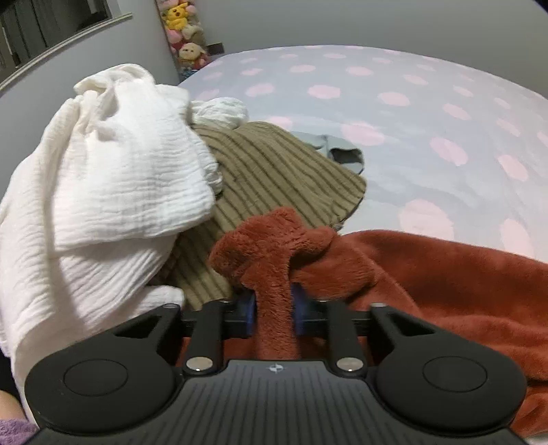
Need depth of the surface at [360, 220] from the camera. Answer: Along the camera's viewing axis, the surface at [360, 220] is 0.271 m out.
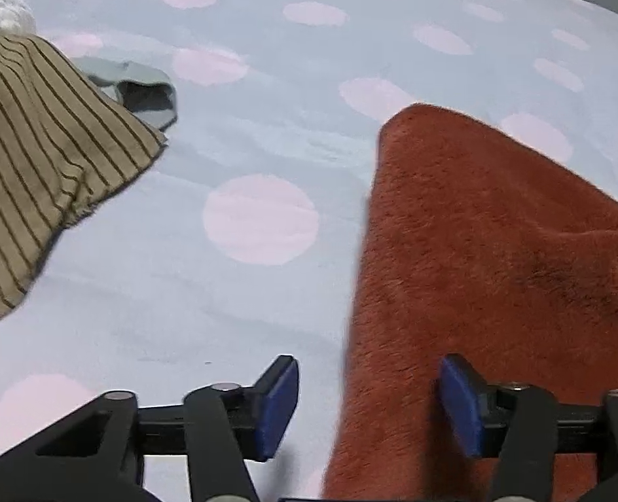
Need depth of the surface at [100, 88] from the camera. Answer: Along the camera's viewing axis, the surface at [100, 88] is 0.334 m out.
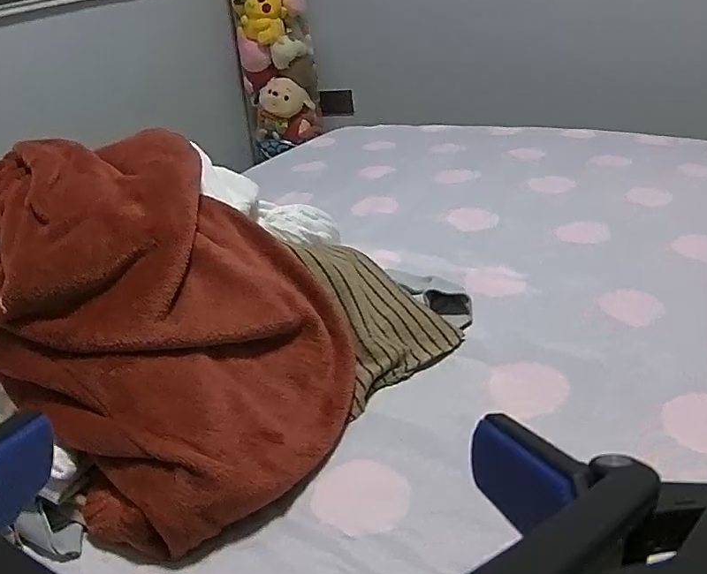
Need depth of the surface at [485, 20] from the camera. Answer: Along the camera's viewing axis, the surface at [485, 20] is 2.003 m out.
